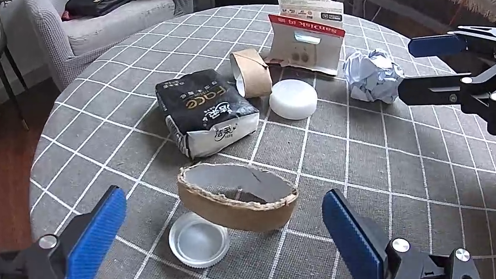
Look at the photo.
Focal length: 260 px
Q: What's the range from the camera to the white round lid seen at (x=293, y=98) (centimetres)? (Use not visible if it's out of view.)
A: 19.4
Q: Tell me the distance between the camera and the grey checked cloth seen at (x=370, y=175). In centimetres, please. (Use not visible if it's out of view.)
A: 14.7
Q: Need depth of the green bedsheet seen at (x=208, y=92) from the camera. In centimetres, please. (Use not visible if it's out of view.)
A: not visible
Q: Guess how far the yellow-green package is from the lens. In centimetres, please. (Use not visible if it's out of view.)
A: not visible
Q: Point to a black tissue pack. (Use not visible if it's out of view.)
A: (x=205, y=110)
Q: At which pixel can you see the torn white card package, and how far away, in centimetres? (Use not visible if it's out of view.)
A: (x=305, y=42), 24.9 cm
